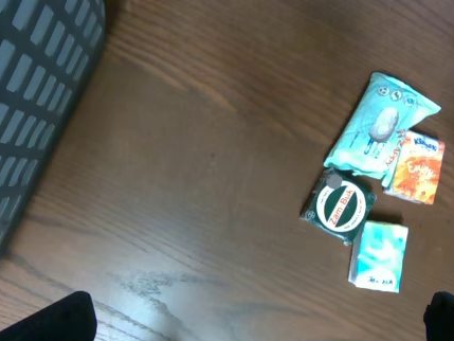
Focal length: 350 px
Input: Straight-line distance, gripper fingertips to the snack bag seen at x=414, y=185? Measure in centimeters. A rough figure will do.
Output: Approximately 34 centimeters
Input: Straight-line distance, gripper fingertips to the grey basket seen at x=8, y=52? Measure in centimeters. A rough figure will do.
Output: Approximately 23 centimeters
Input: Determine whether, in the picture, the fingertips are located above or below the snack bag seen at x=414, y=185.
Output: Below
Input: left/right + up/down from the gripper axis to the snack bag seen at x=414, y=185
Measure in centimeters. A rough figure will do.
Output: Right 17 centimeters / down 9 centimeters
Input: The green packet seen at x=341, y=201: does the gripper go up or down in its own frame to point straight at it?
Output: Down
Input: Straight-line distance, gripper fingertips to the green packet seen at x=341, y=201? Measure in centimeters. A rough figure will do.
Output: Approximately 30 centimeters
